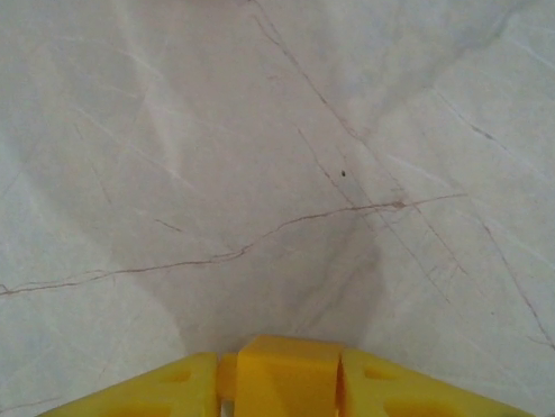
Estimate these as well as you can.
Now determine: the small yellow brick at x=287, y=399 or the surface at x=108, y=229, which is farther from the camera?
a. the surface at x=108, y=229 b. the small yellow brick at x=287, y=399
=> a
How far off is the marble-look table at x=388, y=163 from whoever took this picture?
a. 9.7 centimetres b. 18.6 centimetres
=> a
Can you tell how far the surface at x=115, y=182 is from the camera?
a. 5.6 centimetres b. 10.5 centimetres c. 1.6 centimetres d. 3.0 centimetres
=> b
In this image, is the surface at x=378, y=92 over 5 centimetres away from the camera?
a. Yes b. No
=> a
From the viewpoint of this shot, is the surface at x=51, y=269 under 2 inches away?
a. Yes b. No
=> b
